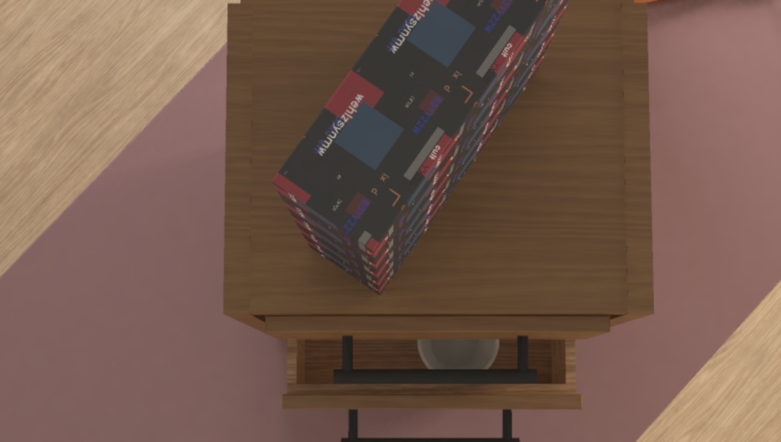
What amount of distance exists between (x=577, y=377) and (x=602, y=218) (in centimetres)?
48.6

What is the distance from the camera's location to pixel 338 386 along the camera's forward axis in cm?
114.5

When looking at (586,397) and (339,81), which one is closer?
(339,81)

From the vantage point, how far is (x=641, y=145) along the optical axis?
969 mm

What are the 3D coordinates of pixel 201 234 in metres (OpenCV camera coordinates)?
(-0.194, 0.014, 1.439)

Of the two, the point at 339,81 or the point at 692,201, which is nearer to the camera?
the point at 339,81

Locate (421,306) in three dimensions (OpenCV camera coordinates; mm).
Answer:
(21, 58, 957)

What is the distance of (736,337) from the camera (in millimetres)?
2192

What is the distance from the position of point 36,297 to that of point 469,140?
0.776m

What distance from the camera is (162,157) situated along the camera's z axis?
4.754ft

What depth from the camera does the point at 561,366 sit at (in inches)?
46.33

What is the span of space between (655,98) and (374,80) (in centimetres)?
84.1

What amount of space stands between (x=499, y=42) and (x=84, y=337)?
0.866 meters

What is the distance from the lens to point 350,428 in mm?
1177

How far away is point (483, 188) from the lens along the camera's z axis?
96.6cm

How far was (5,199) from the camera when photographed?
2.222 meters

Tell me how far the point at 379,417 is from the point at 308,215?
740mm

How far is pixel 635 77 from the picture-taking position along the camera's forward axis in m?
0.975

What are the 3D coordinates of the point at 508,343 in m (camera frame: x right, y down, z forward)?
(0.106, 0.110, 1.253)

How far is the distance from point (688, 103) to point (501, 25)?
2.714ft
